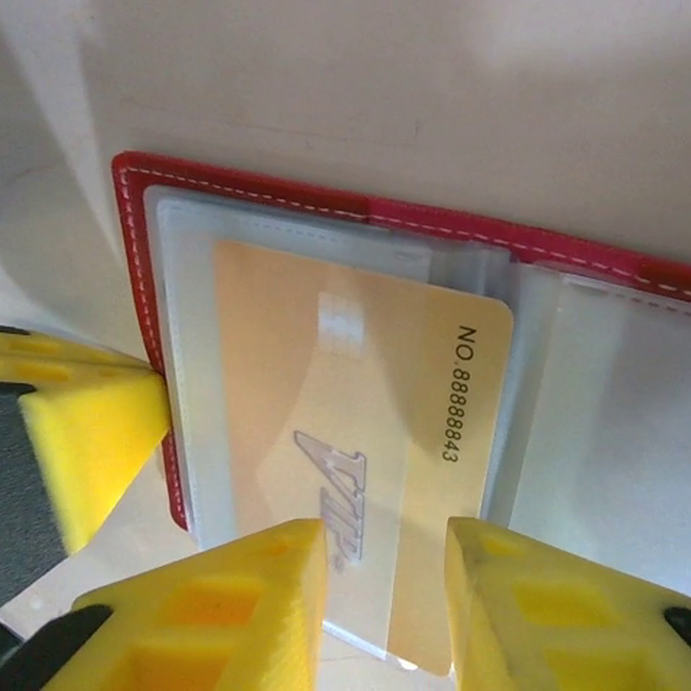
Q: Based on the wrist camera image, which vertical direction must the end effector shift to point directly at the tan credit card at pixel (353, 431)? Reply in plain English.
To line up on the tan credit card at pixel (353, 431), the camera view shows the gripper should go up.
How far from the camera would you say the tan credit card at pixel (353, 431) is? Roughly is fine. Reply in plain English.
The range from the camera to the tan credit card at pixel (353, 431) is 10 cm.
